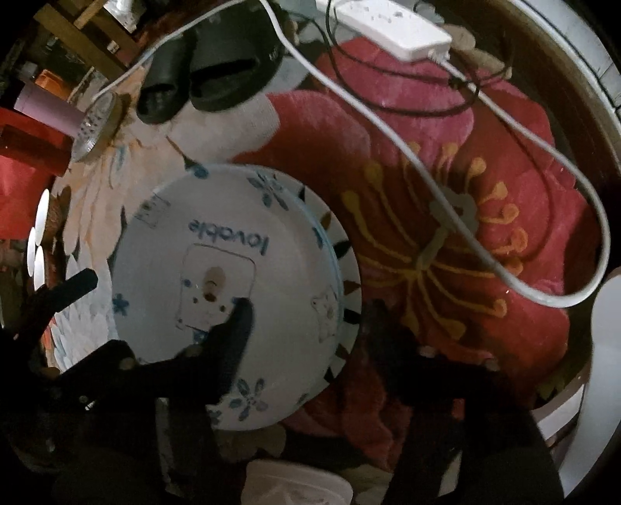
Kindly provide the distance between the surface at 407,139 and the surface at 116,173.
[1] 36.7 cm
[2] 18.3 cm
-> 1
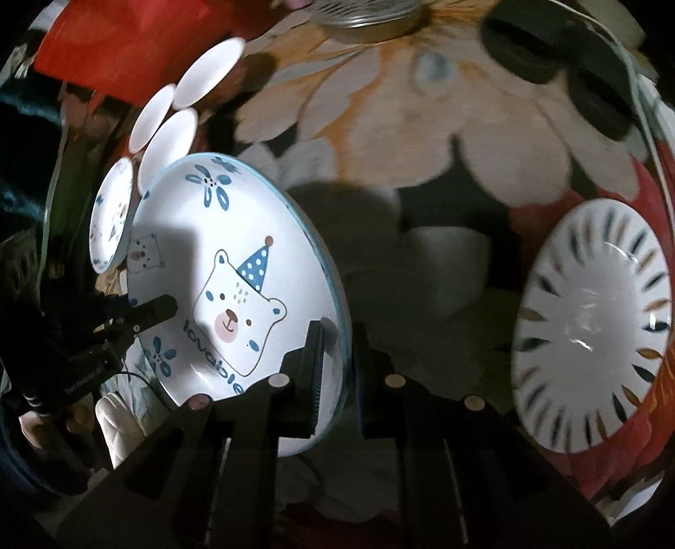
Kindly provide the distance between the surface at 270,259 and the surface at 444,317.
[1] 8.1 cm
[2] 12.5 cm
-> 2
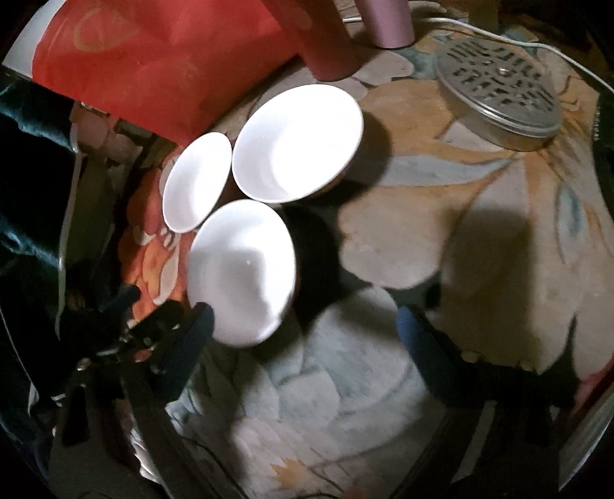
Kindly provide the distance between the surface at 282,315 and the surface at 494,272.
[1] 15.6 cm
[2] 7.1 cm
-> 1
